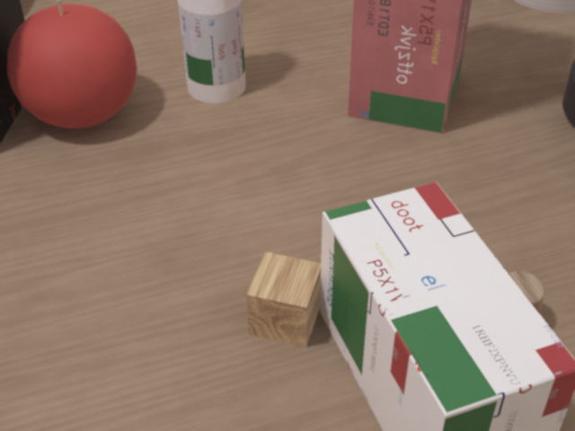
From where the picture was taken, the cube at pixel (284,299) is about forty-two centimetres away.
The estimated depth of the spot at pixel (70,249) from the camera is forty-nine centimetres.
The spot at pixel (420,360) lies at a distance from the cube at pixel (284,299) of about ten centimetres.
